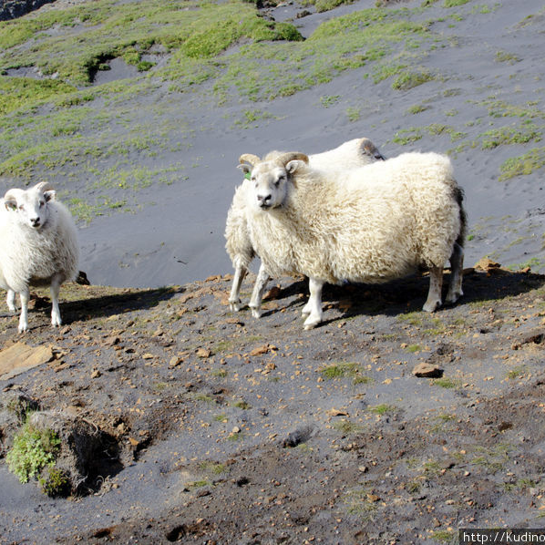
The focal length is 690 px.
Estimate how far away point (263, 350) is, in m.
9.133
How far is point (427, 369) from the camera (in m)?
7.578
